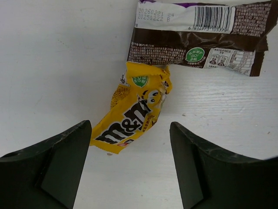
From the lens, the brown bar seen at 191,35 is about 5.5 in away.
The forward offset of the yellow packet seen at 134,115 from the gripper's fingertips along the gripper's axis is 0.6 in.
For the fingers to line up with the brown bar seen at 191,35, the hand should shift 2.0 in right.
